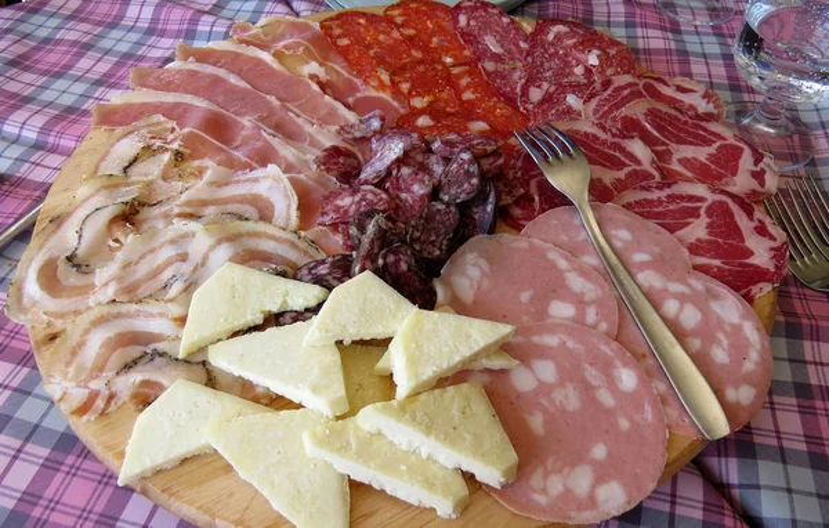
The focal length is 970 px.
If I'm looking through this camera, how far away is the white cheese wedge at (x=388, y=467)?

Close to 40.5 centimetres.

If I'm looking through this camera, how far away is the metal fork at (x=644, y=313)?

Close to 46.6 centimetres.

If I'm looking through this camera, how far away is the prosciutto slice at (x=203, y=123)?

Close to 57.1 centimetres.

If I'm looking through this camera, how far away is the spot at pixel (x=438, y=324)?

Close to 43.5 centimetres.

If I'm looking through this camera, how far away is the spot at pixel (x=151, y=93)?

Close to 59.2 centimetres.

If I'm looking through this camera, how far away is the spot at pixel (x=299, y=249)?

Close to 50.1 centimetres.

